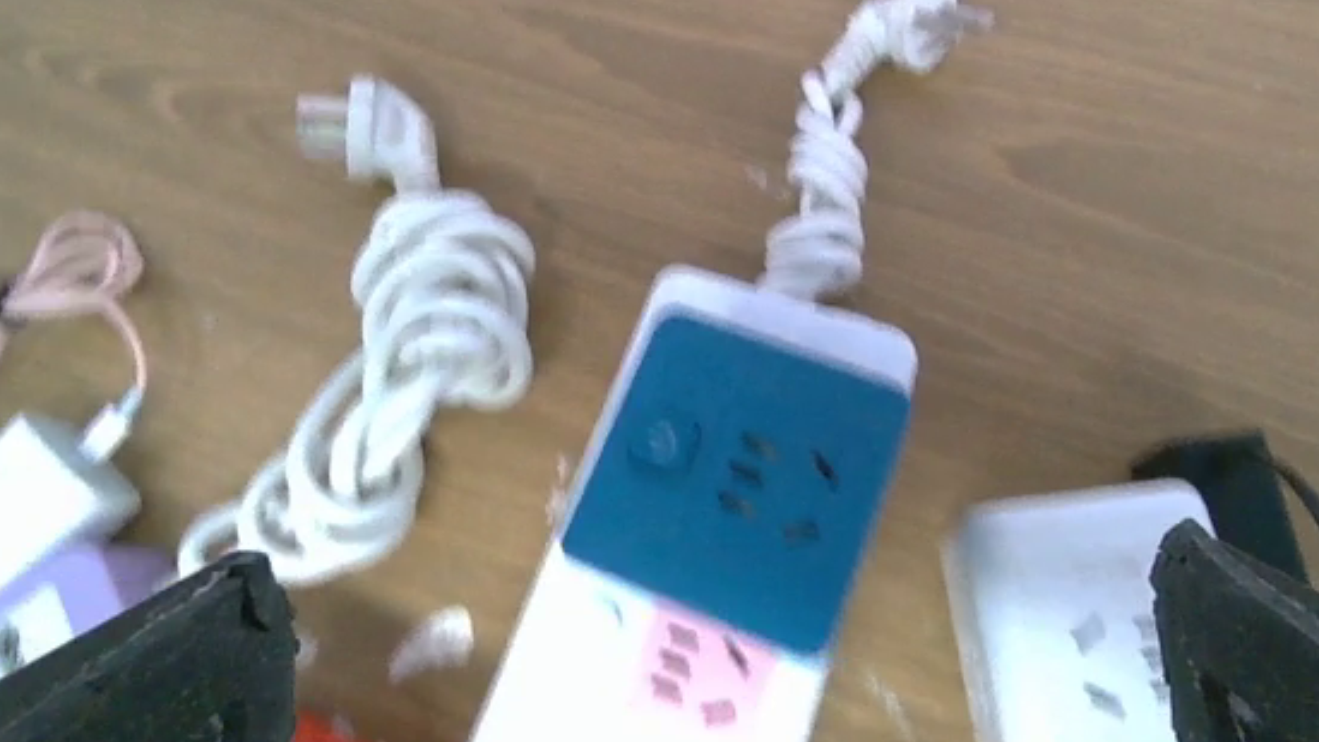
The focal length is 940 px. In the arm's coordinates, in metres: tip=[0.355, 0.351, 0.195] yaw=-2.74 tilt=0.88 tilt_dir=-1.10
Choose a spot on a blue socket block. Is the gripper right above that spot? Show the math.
Blue socket block: at (736, 483)
Going straight down, the gripper lands at: (769, 645)
Error right in the image ≈ -0.006 m
Error up in the image ≈ 0.031 m
Image right, in the arm's axes = (cos(yaw), sin(yaw)) = (cos(-2.74), sin(-2.74)) = (-0.920, -0.391)
Image up, in the arm's axes = (-sin(yaw), cos(yaw)) = (0.391, -0.920)
Move = error right * image right + error up * image up = -0.006 * (-0.920, -0.391) + 0.031 * (0.391, -0.920) = (0.018, -0.026) m
New position = tip + move = (0.355, 0.351) + (0.018, -0.026) = (0.373, 0.325) m
Length of the move = sqrt(0.018^2 + (-0.026)^2) = 0.032 m
Lined up (within 0.02 m)? 0.032 >= 0.02, so no
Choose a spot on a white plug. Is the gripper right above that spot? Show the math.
White plug: at (42, 488)
Going straight down, the gripper lands at: (769, 645)
Error right in the image ≈ -0.217 m
Error up in the image ≈ 0.047 m
Image right, in the arm's axes = (cos(yaw), sin(yaw)) = (cos(-2.74), sin(-2.74)) = (-0.920, -0.391)
Image up, in the arm's axes = (-sin(yaw), cos(yaw)) = (0.391, -0.920)
Move = error right * image right + error up * image up = -0.217 * (-0.920, -0.391) + 0.047 * (0.391, -0.920) = (0.218, 0.042) m
New position = tip + move = (0.355, 0.351) + (0.218, 0.042) = (0.573, 0.393) m
Length of the move = sqrt(0.218^2 + 0.042^2) = 0.222 m
Lined up (within 0.02 m)? 0.222 >= 0.02, so no
